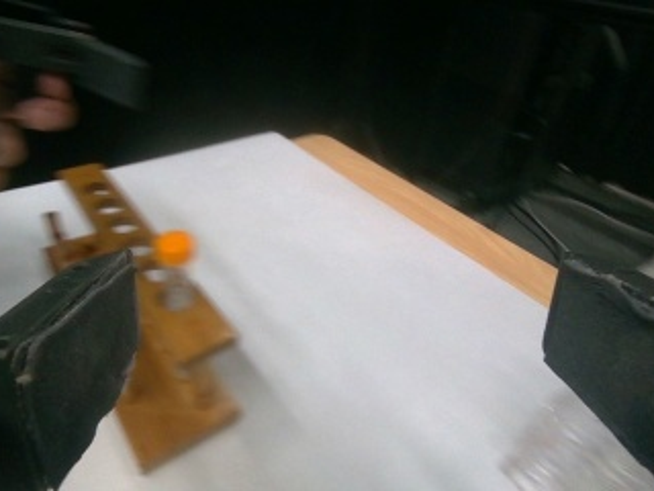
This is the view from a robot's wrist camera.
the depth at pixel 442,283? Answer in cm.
43.6 cm
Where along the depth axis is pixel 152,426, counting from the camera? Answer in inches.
10.6 in
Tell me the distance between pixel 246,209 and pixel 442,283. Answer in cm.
22.7 cm
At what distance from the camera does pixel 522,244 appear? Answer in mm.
1636 mm
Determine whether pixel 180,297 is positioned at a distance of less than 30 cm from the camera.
yes
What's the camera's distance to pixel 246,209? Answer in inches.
19.8 in
